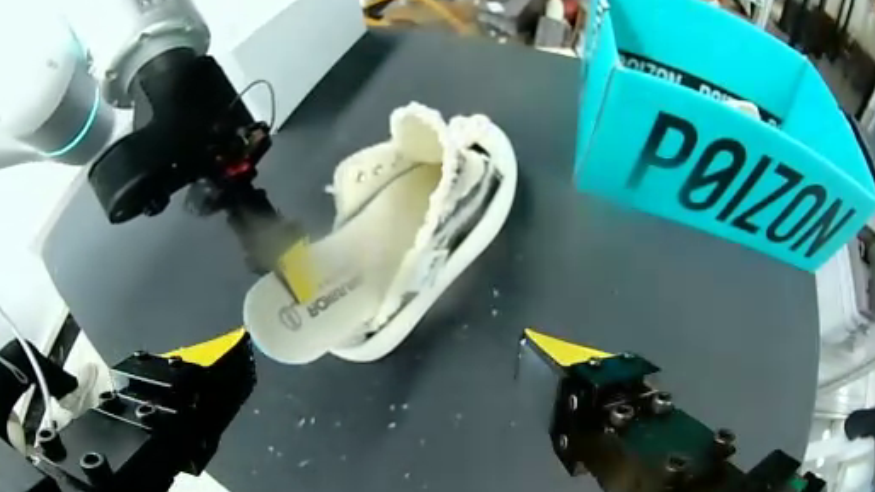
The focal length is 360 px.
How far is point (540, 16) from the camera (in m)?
1.511
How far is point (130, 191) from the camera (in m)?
0.167
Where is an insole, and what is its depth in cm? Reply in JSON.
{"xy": [358, 259], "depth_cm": 26.1}
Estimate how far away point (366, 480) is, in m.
0.223
